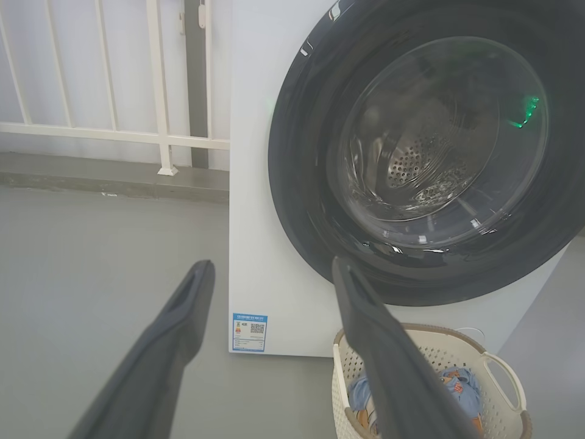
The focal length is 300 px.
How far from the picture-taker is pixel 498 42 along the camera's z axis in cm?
37.2

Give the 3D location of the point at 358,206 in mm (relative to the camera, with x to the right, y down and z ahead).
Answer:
(109, -20, 500)

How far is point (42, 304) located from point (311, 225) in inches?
28.36

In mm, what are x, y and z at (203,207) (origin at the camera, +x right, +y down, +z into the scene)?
(-384, -51, 1278)

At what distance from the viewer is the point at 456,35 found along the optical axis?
1.212ft

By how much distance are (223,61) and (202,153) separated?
0.41 meters

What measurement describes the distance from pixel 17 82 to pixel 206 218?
0.94 metres

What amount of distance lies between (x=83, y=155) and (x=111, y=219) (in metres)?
0.54

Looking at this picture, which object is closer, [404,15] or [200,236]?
[404,15]

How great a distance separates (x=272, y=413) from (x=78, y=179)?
1.26m

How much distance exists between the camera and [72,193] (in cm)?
127.2

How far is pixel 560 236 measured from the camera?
0.45 metres

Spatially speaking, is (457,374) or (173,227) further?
(173,227)

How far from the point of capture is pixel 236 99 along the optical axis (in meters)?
0.40

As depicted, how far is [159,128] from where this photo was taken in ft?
4.23

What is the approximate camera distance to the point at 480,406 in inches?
20.18

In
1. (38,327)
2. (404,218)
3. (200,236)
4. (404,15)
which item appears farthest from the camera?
(200,236)

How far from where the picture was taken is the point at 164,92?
1.22 meters

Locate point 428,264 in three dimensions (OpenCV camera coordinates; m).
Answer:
(0.222, 0.075, 0.492)

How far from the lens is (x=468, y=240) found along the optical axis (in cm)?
49.4

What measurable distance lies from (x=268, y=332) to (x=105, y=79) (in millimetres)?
1234

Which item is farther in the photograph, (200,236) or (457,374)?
(200,236)

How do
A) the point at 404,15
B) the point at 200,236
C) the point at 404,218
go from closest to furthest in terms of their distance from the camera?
1. the point at 404,15
2. the point at 404,218
3. the point at 200,236
